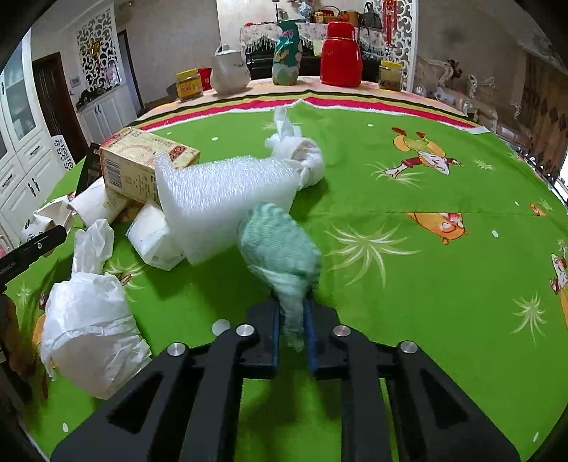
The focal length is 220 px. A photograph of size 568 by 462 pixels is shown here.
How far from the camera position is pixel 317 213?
182 mm

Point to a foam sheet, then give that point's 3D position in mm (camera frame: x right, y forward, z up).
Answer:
(227, 191), at (-33, 120, 24)

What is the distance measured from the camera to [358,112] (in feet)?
1.199

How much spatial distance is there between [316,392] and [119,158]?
0.233 m

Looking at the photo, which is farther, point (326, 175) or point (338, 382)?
point (326, 175)

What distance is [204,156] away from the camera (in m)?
0.271

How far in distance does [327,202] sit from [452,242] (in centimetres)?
12.3

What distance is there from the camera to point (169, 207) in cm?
11.2

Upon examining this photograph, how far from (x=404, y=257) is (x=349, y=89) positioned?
1.973ft

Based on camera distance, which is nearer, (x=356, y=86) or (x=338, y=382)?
(x=338, y=382)

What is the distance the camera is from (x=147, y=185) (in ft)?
0.536

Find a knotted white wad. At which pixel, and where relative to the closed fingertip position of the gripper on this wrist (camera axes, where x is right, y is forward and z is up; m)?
(301, 152), offset (0.013, 0.052, 0.107)

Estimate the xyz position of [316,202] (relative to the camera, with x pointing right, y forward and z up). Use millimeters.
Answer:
(27, 191, 28)

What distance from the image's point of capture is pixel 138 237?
144mm

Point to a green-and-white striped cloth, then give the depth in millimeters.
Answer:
[280,245], 111 millimeters

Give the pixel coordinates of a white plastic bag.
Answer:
(89,312)

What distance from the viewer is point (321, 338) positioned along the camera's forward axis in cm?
7.6

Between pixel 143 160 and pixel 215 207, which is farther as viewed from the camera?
pixel 143 160

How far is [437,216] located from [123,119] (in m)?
3.434

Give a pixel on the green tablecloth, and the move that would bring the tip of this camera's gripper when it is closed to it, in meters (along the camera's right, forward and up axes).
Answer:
(426,284), offset (0.101, 0.003, 0.001)

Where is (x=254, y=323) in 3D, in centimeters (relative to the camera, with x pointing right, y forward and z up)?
(-1.3, 8.5, -3.7)

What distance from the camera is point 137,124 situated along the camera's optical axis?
0.479m
